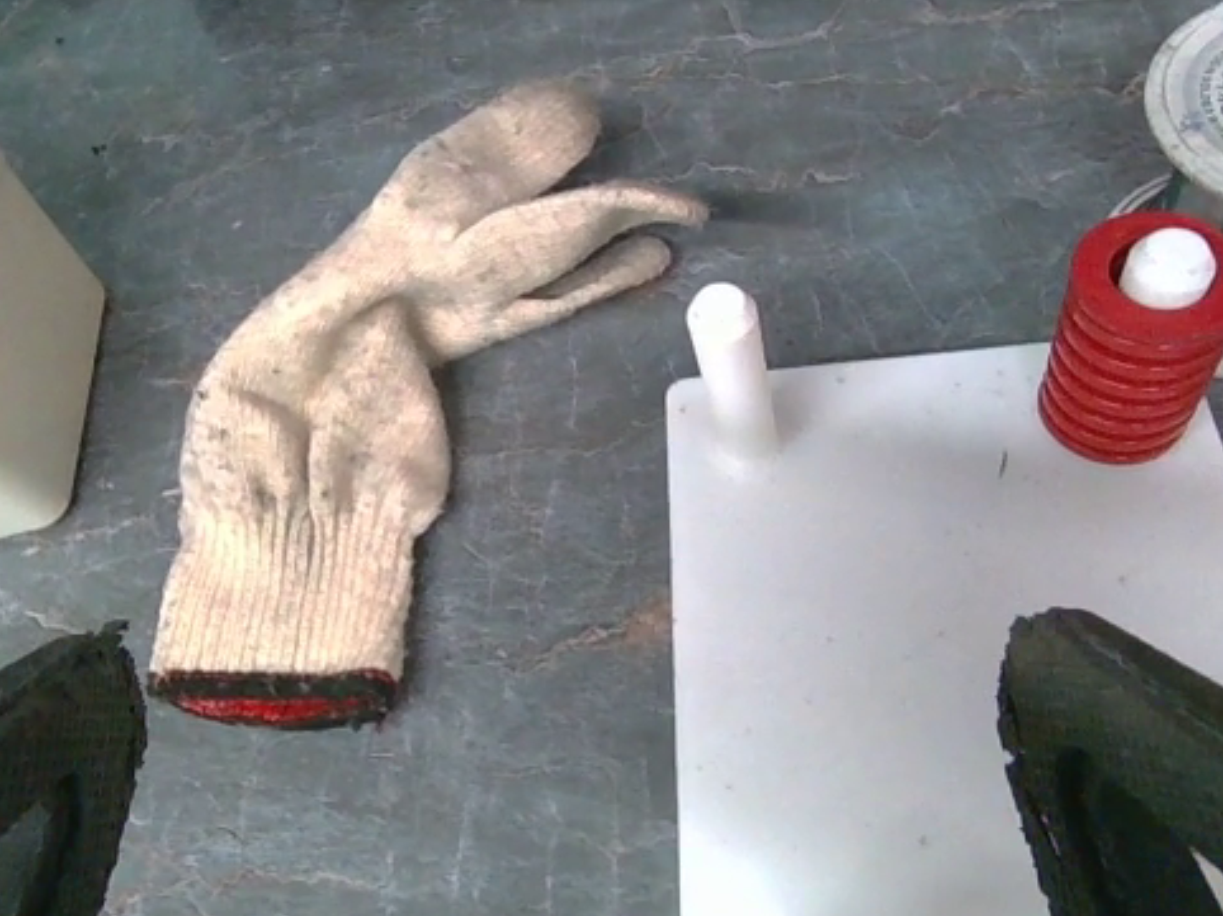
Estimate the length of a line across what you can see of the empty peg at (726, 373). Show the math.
Real size ≈ 1.3 cm
Endpoints: (700, 380), (764, 364)
Apparent size = sqrt((764 - 700)^2 + (380 - 364)^2) = 66 px
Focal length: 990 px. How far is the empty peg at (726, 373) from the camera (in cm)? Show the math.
Distance = focal length * real size / apparent size = 990 * 1.3 / 66 = 19.5 cm
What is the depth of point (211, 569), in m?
0.26
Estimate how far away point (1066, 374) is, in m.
0.20
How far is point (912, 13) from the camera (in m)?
0.32
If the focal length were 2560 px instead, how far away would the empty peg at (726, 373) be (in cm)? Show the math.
Distance = focal length * real size / apparent size = 2560 * 1.3 / 66 = 50.4 cm
